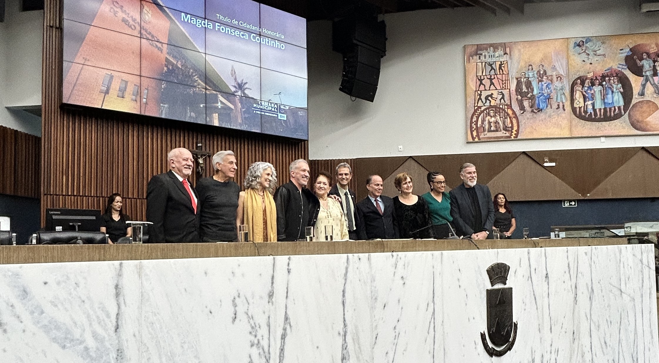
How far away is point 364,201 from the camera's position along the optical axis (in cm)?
498

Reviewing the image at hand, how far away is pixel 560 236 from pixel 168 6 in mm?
5218

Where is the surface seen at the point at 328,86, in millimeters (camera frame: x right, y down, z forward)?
(-19, -1561, 10844)

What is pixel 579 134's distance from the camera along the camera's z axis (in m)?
9.71

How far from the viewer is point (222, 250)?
89.7 inches

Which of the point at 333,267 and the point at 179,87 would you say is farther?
the point at 179,87

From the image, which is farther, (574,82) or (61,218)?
(574,82)

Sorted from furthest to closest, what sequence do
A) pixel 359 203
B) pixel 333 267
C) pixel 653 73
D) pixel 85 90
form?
pixel 653 73
pixel 85 90
pixel 359 203
pixel 333 267

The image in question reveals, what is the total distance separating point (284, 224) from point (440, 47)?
22.4 feet

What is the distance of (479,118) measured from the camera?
33.0 feet

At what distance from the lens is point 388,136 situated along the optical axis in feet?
34.2

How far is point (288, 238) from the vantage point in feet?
14.0

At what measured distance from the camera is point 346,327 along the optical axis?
2.61 meters

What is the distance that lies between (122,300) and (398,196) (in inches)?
131

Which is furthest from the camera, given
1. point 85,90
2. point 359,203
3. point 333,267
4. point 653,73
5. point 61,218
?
point 653,73

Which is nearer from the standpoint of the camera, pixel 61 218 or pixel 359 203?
pixel 61 218

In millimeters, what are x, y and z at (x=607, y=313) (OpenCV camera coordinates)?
(1747, 832, 4148)

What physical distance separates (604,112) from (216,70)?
18.4 ft

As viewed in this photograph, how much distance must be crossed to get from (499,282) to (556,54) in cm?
737

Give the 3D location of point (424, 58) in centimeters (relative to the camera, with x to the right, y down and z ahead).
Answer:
(150, -194, 1044)

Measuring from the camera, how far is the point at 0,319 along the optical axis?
1693 millimetres

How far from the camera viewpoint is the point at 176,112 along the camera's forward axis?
770 centimetres

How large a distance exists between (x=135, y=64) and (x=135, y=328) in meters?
5.82
